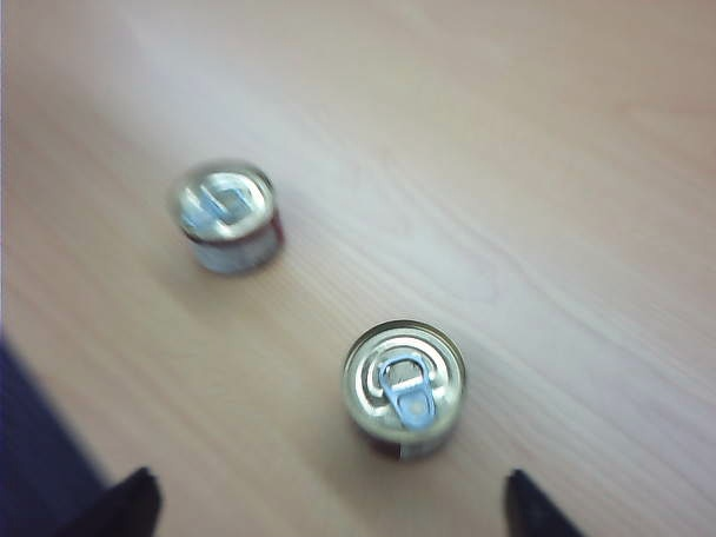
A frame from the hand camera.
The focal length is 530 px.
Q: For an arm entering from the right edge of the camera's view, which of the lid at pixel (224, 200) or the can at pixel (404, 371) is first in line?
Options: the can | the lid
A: the can
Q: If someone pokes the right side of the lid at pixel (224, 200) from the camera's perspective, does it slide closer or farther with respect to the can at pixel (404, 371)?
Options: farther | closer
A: farther
